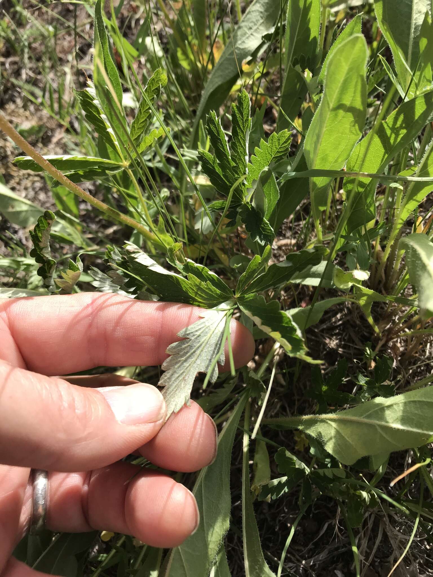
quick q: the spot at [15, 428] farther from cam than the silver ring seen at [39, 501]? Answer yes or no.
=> No.
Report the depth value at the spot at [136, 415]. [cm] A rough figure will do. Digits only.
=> 15
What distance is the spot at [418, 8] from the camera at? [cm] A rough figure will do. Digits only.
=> 15
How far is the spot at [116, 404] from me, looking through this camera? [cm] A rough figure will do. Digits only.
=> 16
